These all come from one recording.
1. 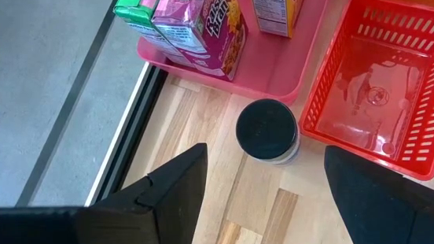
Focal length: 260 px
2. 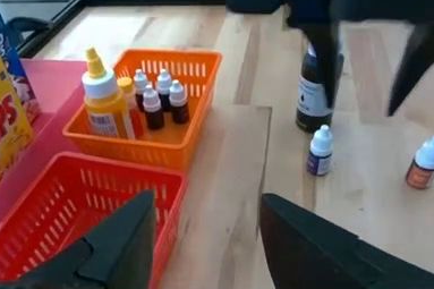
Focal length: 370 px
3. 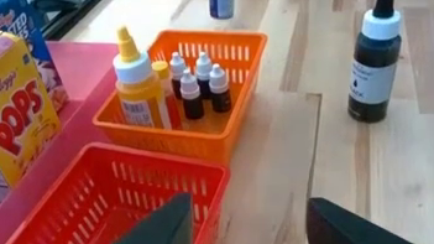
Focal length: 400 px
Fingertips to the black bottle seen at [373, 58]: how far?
25.7 centimetres

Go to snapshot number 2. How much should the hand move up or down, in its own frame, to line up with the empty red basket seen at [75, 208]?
down: 10.3 centimetres

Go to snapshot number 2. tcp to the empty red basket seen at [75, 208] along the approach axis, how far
17.8 centimetres

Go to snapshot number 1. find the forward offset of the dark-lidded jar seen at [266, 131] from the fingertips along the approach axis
7.1 centimetres

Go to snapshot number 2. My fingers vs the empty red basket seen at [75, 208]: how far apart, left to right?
left: 9.5 centimetres

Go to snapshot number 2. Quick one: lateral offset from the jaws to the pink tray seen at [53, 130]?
left: 11.4 centimetres

